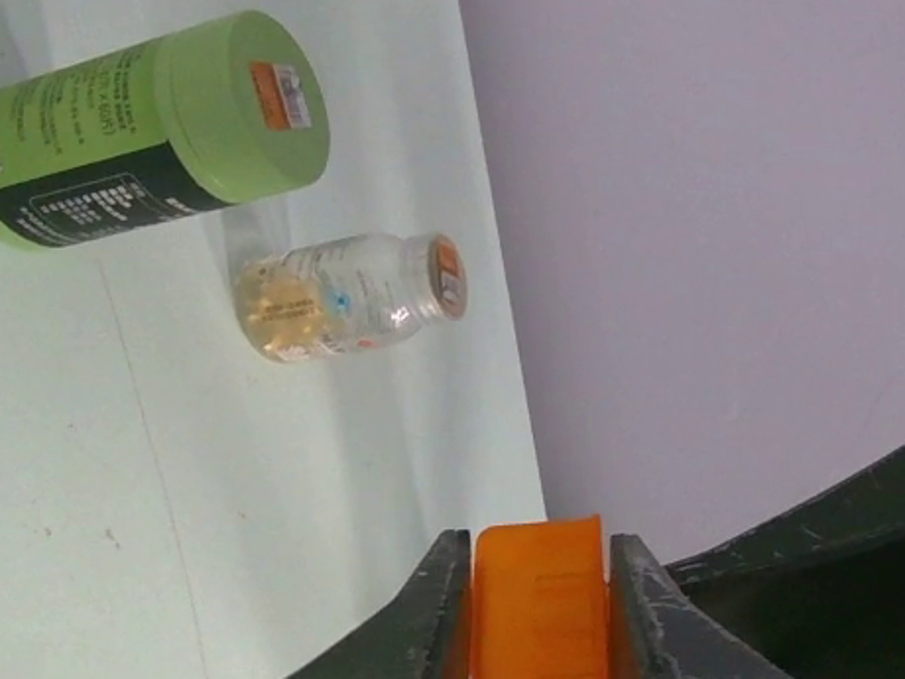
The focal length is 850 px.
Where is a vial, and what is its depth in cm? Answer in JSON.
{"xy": [341, 298], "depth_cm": 36.4}
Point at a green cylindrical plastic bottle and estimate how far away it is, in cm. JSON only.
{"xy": [162, 132], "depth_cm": 23.2}
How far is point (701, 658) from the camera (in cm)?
9.0
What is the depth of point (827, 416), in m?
0.737
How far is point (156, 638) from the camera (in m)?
0.314
